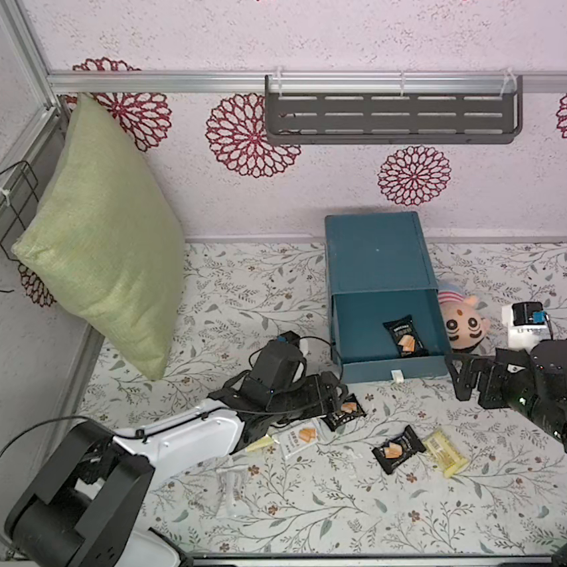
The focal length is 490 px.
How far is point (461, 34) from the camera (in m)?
0.91
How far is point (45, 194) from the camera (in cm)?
81.2
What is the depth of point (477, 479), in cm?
87.0
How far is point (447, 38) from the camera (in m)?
0.91
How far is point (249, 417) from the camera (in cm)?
64.2
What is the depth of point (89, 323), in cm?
88.5
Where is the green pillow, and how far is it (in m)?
(120, 269), 0.858 m
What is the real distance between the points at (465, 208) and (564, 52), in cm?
40.2
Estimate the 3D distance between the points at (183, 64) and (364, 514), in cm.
88.3
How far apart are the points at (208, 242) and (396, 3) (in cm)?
68.3
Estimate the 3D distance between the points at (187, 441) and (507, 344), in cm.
73.7
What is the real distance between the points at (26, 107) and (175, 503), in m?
0.78
